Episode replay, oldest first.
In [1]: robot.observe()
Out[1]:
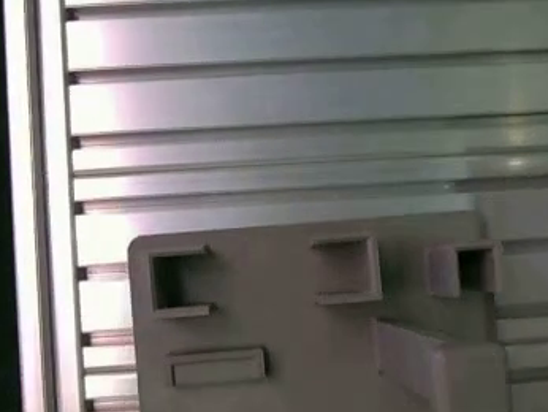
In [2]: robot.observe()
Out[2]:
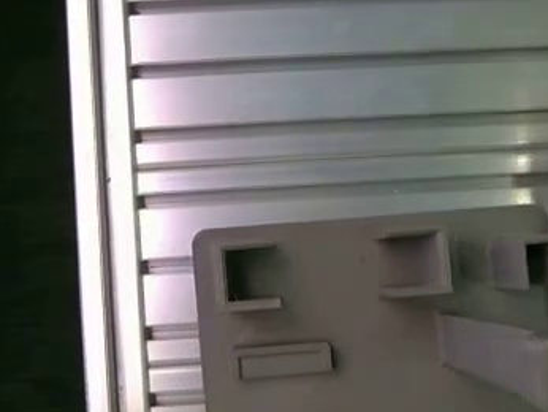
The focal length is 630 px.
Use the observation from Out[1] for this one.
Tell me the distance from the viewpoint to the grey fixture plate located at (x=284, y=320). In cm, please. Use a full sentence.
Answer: Relative to the camera, the grey fixture plate located at (x=284, y=320) sits at a depth of 37.0 cm.
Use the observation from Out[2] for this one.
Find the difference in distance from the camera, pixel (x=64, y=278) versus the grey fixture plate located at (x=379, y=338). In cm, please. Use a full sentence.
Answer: From the viewpoint, pixel (x=64, y=278) is farther than the grey fixture plate located at (x=379, y=338) by approximately 82.2 cm.
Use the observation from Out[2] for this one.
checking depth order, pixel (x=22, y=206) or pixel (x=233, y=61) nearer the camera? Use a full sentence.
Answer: Of pixel (x=22, y=206) and pixel (x=233, y=61), the camera is closer to pixel (x=233, y=61).
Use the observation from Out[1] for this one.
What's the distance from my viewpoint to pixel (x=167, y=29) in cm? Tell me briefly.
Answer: From the lens, pixel (x=167, y=29) is about 39.1 cm away.
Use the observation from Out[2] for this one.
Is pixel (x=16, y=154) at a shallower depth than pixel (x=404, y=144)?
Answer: No.
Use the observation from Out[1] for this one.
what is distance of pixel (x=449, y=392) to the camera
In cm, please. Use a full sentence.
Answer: Seen from the camera, pixel (x=449, y=392) lies at a depth of 23.5 cm.
